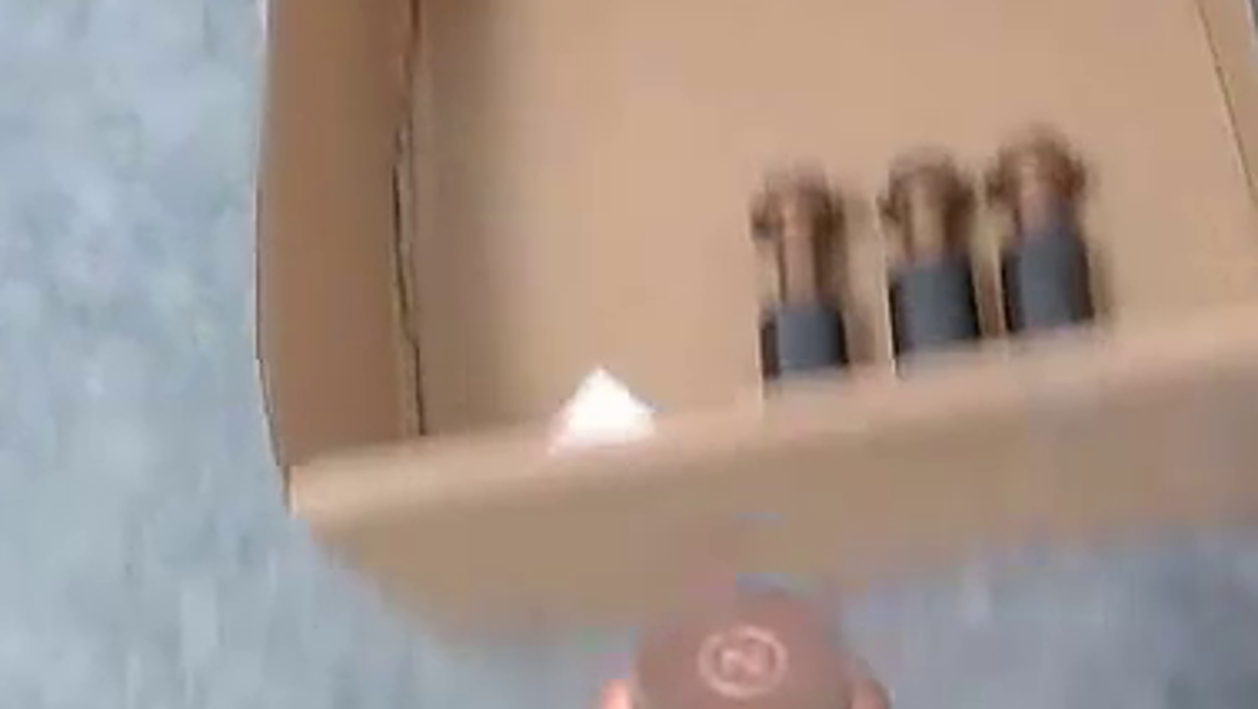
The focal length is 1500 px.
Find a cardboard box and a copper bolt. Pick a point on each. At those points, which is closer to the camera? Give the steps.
Cardboard box: pixel (577, 4), depth: about 36.1 cm
Copper bolt: pixel (926, 204), depth: about 31.2 cm
Compare the depths: 31.2 < 36.1
Closer to the camera: copper bolt
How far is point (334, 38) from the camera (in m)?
0.312
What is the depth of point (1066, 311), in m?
0.300
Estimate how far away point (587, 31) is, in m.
0.358
